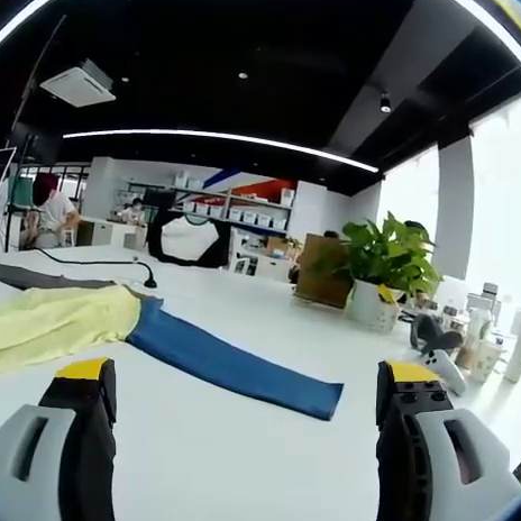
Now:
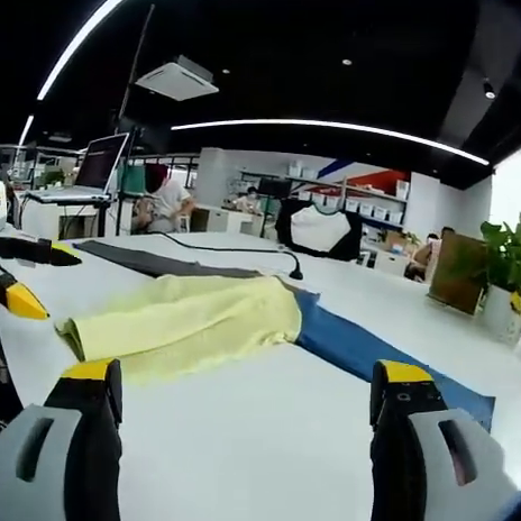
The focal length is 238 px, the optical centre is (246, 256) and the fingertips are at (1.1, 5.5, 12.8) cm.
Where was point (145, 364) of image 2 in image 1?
[4, 359]
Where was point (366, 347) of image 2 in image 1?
[192, 342]
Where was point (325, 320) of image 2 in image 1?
[162, 321]
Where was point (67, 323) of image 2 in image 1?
out of view
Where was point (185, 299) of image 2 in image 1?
[40, 307]
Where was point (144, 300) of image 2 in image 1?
[10, 309]
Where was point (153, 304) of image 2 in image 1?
[15, 312]
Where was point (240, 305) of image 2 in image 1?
[83, 311]
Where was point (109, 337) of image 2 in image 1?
out of view
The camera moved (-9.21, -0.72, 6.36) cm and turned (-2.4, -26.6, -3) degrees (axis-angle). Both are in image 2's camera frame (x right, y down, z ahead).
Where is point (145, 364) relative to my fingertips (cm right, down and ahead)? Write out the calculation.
Same point in image 1: (4, 359)
Lens distortion: too large to triangulate
Depth ~ 18.8 cm
Right of the camera ~ -9.4 cm
Down from the camera ~ 10.0 cm
Offset = (right, down, depth) - fingertips = (-9.4, 10.0, 18.8) - (1.1, 5.5, 12.8) = (-10.5, 4.5, 6.0) cm
Between the fingers? no
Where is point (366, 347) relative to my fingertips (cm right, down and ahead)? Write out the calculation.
Same point in image 1: (192, 342)
Lens distortion: too large to triangulate
Depth ~ 29.0 cm
Right of the camera ~ 17.1 cm
Down from the camera ~ 13.0 cm
Offset = (right, down, depth) - fingertips = (17.1, 13.0, 29.0) - (1.1, 5.5, 12.8) = (16.0, 7.5, 16.2) cm
Between the fingers? no
